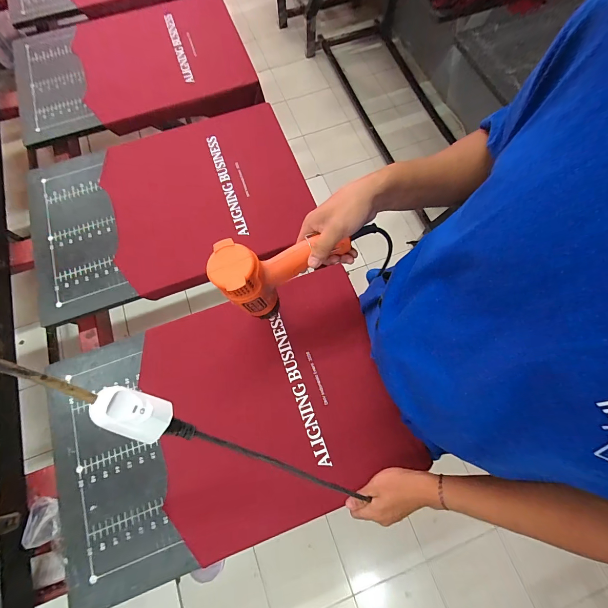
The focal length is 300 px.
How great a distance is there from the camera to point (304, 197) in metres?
0.662

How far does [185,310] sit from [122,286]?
0.917 metres

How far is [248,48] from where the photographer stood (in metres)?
2.093

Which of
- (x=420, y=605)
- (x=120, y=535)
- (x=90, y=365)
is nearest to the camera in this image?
(x=120, y=535)

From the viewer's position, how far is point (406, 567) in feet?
4.107

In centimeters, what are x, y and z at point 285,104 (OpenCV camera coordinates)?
(-11.5, -126.4, 190.5)

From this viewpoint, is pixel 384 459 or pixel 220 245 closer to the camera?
pixel 220 245

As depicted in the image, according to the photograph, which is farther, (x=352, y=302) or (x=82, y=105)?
(x=82, y=105)

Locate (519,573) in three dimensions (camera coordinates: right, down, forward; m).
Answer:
(0.899, 1.125, 1.255)

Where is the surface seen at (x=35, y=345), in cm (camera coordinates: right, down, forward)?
(-132.9, 20.7, 148.9)

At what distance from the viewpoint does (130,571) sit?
1.513 feet

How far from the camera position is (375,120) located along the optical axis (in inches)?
78.89

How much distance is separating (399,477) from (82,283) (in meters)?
0.695

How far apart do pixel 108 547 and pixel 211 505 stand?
0.166 metres

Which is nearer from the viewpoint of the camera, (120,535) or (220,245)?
(220,245)

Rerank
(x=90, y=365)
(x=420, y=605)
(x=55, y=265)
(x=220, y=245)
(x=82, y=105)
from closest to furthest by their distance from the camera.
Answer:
(x=220, y=245) < (x=90, y=365) < (x=55, y=265) < (x=82, y=105) < (x=420, y=605)

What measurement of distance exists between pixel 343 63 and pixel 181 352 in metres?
2.362

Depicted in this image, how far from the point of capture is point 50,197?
2.280ft

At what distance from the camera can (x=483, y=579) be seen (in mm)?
1250

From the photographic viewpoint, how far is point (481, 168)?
15.12 inches

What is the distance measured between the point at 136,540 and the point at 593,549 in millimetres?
605

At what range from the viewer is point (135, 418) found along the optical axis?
276mm

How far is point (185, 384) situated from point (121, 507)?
208mm
